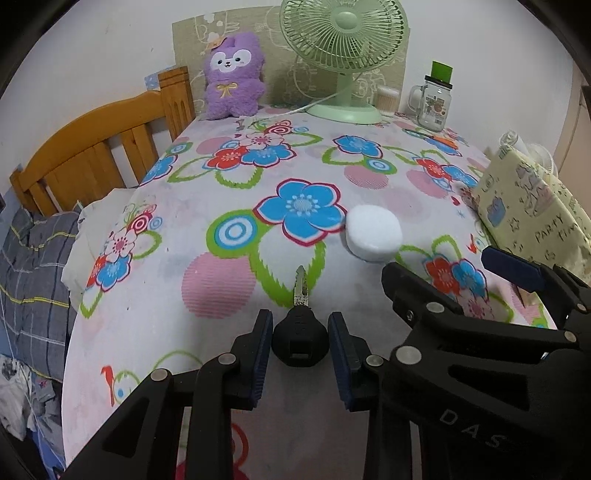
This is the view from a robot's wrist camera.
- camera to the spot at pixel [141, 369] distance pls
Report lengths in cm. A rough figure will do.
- Approximately 11 centimeters
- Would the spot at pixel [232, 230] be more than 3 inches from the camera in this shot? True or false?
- True
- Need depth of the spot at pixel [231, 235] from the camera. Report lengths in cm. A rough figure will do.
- Approximately 18 centimeters
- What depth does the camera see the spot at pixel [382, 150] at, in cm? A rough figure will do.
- Approximately 30 centimeters
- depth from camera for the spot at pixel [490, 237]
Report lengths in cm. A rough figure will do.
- Approximately 19 centimeters
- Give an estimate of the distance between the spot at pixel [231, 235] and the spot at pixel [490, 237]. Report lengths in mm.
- Approximately 277 millimeters
